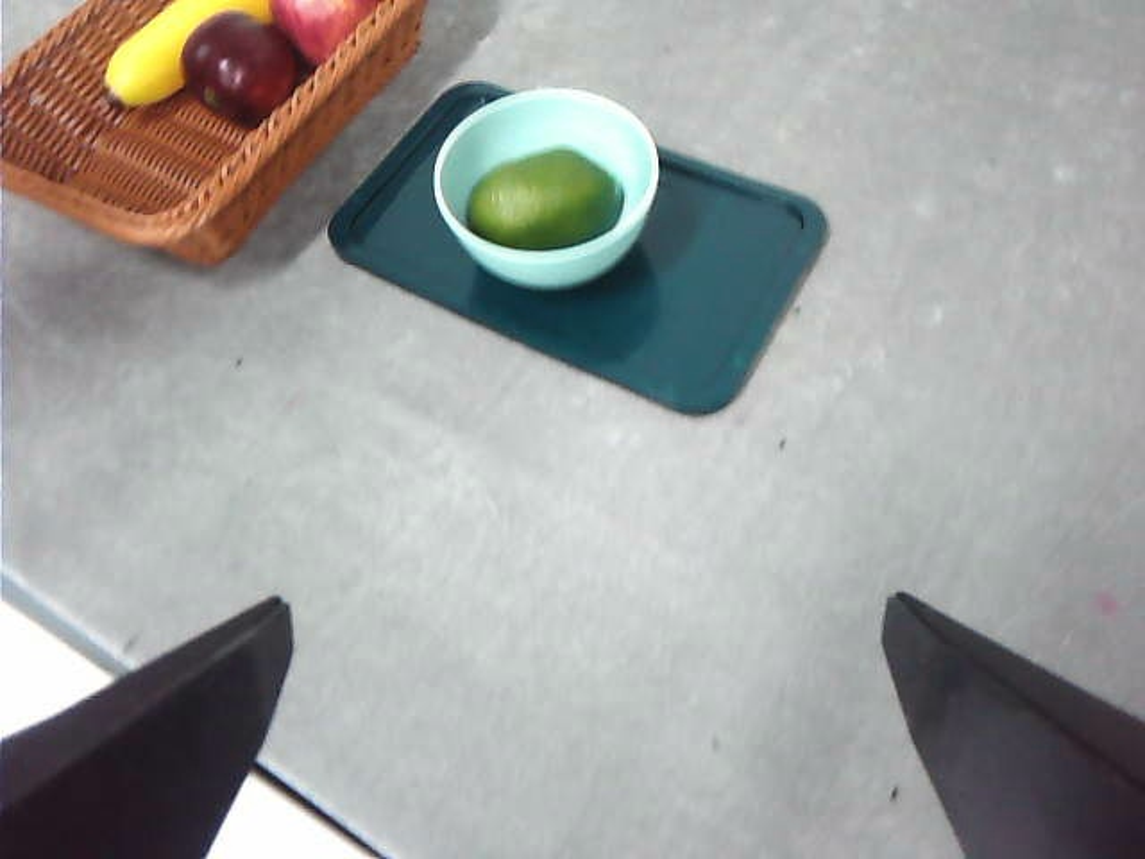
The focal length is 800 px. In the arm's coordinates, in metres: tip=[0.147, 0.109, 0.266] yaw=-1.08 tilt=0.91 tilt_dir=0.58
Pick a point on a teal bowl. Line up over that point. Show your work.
Teal bowl: at (539, 126)
Going straight down, the gripper lands at: (654, 804)
Error right in the picture ≈ -0.051 m
Error up in the picture ≈ 0.348 m
Picture right, in the arm's axes = (cos(yaw), sin(yaw)) = (cos(-1.08), sin(-1.08)) = (0.471, -0.882)
Picture up, in the arm's axes = (-sin(yaw), cos(yaw)) = (0.882, 0.471)
Move = error right × picture right + error up × picture up = -0.051 × (0.471, -0.882) + 0.348 × (0.882, 0.471) = (0.283, 0.209) m
Goal = tip + move = (0.147, 0.109) + (0.283, 0.209) = (0.430, 0.318) m
Distance to move = √(0.283² + 0.209²) = 0.352 m
Lined up to begin with (within 0.02 m)? 0.352 ≥ 0.02, so no
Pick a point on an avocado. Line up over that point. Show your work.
Avocado: at (546, 199)
Going straight down, the gripper lands at: (654, 804)
Error right in the picture ≈ -0.044 m
Error up in the picture ≈ 0.283 m
Picture right, in the arm's axes = (cos(yaw), sin(yaw)) = (cos(-1.08), sin(-1.08)) = (0.471, -0.882)
Picture up, in the arm's axes = (-sin(yaw), cos(yaw)) = (0.882, 0.471)
Move = error right × picture right + error up × picture up = -0.044 × (0.471, -0.882) + 0.283 × (0.882, 0.471) = (0.229, 0.172) m
Goal = tip + move = (0.147, 0.109) + (0.229, 0.172) = (0.376, 0.281) m
Distance to move = √(0.229² + 0.172²) = 0.286 m
Lined up to begin with (within 0.02 m)? 0.286 ≥ 0.02, so no
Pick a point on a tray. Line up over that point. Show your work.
Tray: at (734, 289)
Going straight down, the gripper lands at: (654, 804)
Error right in the picture ≈ 0.056 m
Error up in the picture ≈ 0.265 m
Picture right, in the arm's axes = (cos(yaw), sin(yaw)) = (cos(-1.08), sin(-1.08)) = (0.471, -0.882)
Picture up, in the arm's axes = (-sin(yaw), cos(yaw)) = (0.882, 0.471)
Move = error right × picture right + error up × picture up = 0.056 × (0.471, -0.882) + 0.265 × (0.882, 0.471) = (0.260, 0.075) m
Goal = tip + move = (0.147, 0.109) + (0.260, 0.075) = (0.407, 0.184) m
Distance to move = √(0.260² + 0.075²) = 0.271 m
Lined up to begin with (within 0.02 m)? 0.271 ≥ 0.02, so no
